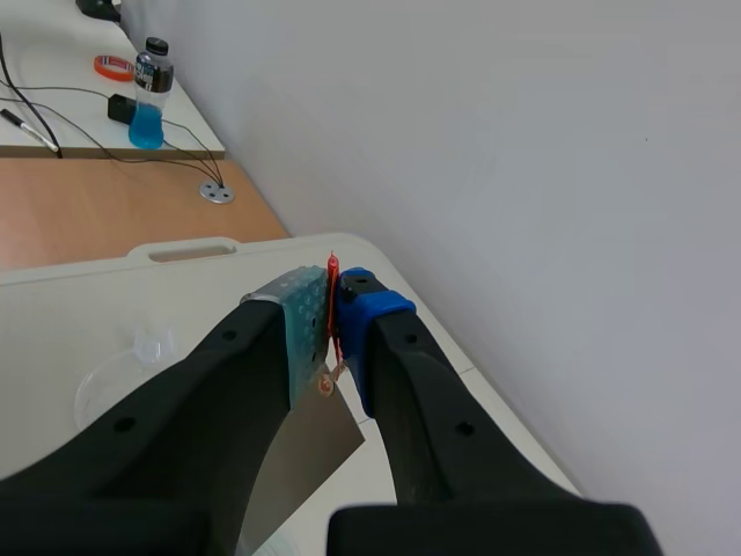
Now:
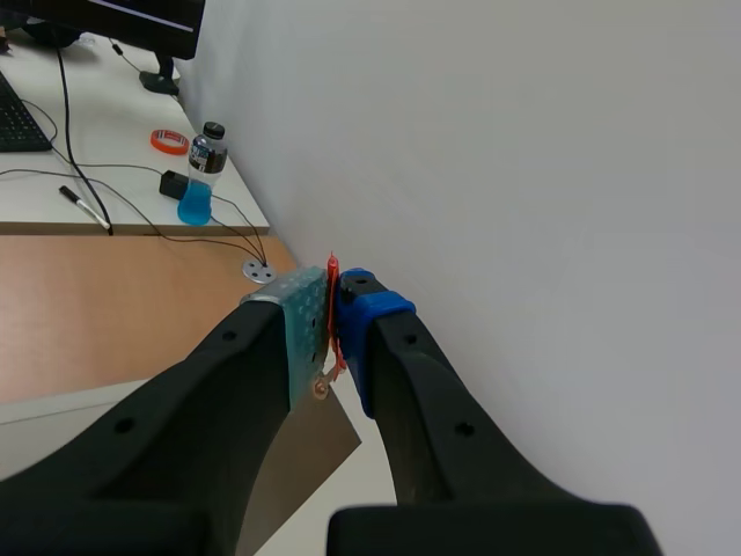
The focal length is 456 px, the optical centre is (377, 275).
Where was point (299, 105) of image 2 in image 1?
[244, 21]
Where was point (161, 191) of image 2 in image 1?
[109, 116]
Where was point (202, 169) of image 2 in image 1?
[148, 88]
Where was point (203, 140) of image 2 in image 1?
[147, 57]
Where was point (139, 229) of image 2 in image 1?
[90, 153]
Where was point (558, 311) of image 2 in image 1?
[491, 196]
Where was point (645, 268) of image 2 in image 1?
[564, 145]
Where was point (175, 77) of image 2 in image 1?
[116, 3]
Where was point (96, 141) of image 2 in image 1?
[35, 66]
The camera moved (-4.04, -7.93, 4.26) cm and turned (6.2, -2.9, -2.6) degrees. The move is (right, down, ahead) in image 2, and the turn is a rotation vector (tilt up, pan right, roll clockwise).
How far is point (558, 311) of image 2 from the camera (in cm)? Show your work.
Same point in image 1: (491, 196)
Lens distortion: small
Corrected for the turn = (491, 196) rotated by (-6.2, 2.9, 2.6) degrees = (517, 251)
Disparity in y = 251 - 311 = -60 px
Pixels from centre = 251 - 275 = -24 px
Depth = (focal length * move down - pixels from centre * move ahead) / disparity = (456 * (-7.93) - (-24) * 4.26) / (-60) = (-3616.08 - (-102.24)) / (-60) = -3513.84 / (-60) = 58.6 cm
